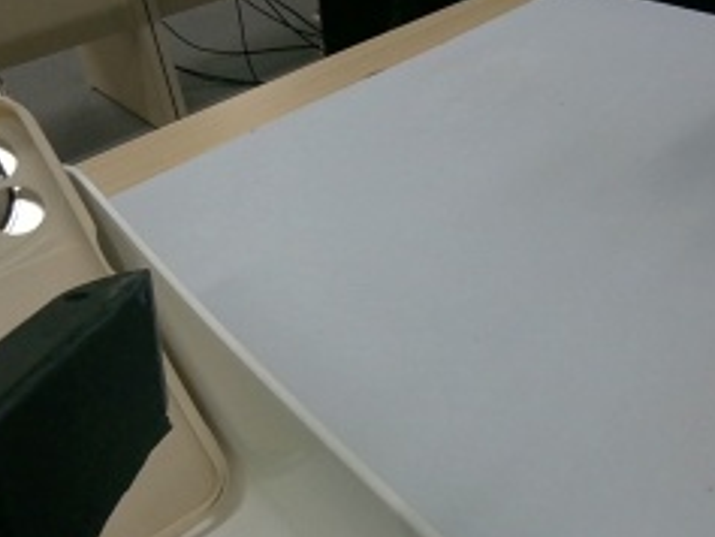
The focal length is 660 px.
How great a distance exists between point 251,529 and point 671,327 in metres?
0.200

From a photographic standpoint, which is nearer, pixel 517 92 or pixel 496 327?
pixel 496 327

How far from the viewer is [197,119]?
53.7cm

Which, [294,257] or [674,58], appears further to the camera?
[674,58]

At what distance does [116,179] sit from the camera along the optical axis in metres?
0.477

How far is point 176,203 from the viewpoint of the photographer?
0.405 m

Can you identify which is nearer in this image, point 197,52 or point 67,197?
point 67,197

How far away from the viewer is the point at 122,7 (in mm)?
1615

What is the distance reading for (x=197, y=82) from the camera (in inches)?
81.80

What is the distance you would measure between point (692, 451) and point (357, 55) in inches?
18.58

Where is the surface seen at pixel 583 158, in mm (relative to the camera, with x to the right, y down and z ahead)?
(144, -70, 405)

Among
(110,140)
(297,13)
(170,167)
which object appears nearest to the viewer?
(170,167)

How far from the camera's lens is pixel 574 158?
1.333 feet

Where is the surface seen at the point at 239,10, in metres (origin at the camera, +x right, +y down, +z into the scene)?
(-0.427, -0.945, 2.403)

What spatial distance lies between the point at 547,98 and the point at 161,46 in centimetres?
146.9

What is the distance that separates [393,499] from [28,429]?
91 mm

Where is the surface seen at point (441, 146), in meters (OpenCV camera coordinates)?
(0.057, -0.081, 0.431)

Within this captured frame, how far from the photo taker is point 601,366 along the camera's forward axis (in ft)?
0.913

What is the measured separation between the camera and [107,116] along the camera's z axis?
2.030 metres

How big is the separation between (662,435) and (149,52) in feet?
5.654

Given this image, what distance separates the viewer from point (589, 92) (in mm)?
472

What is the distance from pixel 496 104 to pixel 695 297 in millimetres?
224

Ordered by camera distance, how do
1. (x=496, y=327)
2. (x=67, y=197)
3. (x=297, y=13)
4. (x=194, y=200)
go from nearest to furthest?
1. (x=67, y=197)
2. (x=496, y=327)
3. (x=194, y=200)
4. (x=297, y=13)
